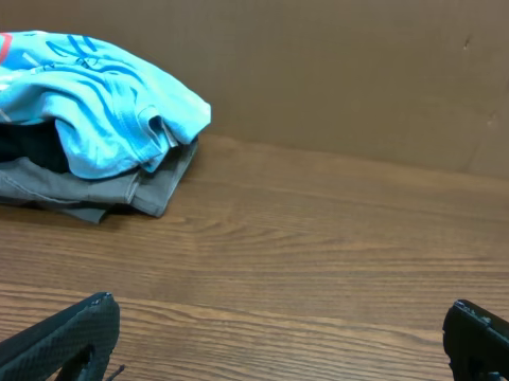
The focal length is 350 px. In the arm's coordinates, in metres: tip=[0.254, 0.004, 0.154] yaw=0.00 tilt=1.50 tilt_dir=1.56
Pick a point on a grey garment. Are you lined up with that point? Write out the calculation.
Grey garment: at (13, 183)
Spot straight below the gripper: below the picture
Offset right in the picture ≈ -0.241 m
Offset up in the picture ≈ 0.218 m
Picture right, in the arm's axes = (cos(yaw), sin(yaw)) = (cos(0.00), sin(0.00)) = (1.000, 0.000)
Picture up, in the arm's axes = (-sin(yaw), cos(yaw)) = (0.000, 1.000)
Move = offset right × picture right + offset up × picture up = -0.241 × (1.000, 0.000) + 0.218 × (0.000, 1.000) = (-0.241, 0.218) m
New position = tip + move = (0.254, 0.004) + (-0.241, 0.218) = (0.013, 0.222) m
Distance to move = √((-0.241)² + 0.218²) = 0.325 m
Lined up (within 0.02 m)? 0.325 ≥ 0.02, so no
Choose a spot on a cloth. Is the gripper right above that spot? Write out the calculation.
Cloth: at (27, 78)
Spot straight below the gripper: below the picture
Offset right in the picture ≈ -0.238 m
Offset up in the picture ≈ 0.261 m
Picture right, in the arm's axes = (cos(yaw), sin(yaw)) = (cos(0.00), sin(0.00)) = (1.000, 0.000)
Picture up, in the arm's axes = (-sin(yaw), cos(yaw)) = (0.000, 1.000)
Move = offset right × picture right + offset up × picture up = -0.238 × (1.000, 0.000) + 0.261 × (0.000, 1.000) = (-0.238, 0.261) m
New position = tip + move = (0.254, 0.004) + (-0.238, 0.261) = (0.016, 0.265) m
Distance to move = √((-0.238)² + 0.261²) = 0.353 m
Lined up (within 0.02 m)? 0.353 ≥ 0.02, so no
